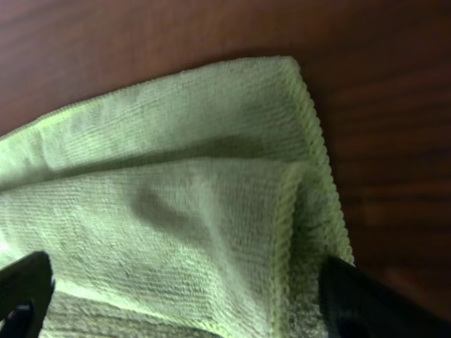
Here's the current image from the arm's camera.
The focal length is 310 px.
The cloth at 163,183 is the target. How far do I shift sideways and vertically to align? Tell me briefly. Just 0.7 cm to the left and 2.2 cm up.
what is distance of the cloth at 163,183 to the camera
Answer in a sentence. The depth is 10.7 cm.
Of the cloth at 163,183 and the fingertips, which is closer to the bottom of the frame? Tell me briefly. The fingertips are closer to the bottom edge than the cloth at 163,183.
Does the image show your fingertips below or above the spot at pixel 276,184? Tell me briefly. The fingertips appear below the spot at pixel 276,184 in the image.
